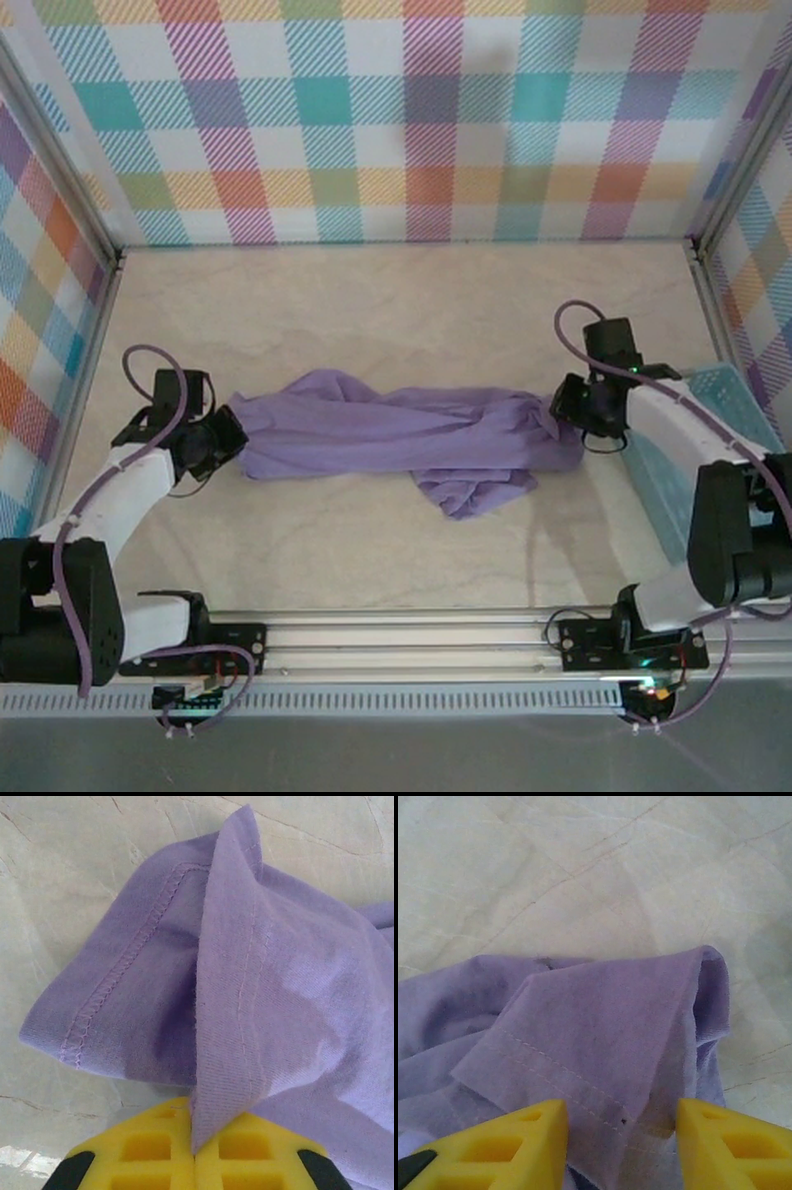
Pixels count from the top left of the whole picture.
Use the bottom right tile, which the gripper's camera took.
If the end effector should aim straight at the shirt at (604, 1034), what in-plane move is needed?
=> Approximately 6 millimetres left and 9 millimetres up.
How far forward is the shirt at (604, 1034), measured from the fingertips along where the gripper points?
=> 28 millimetres.
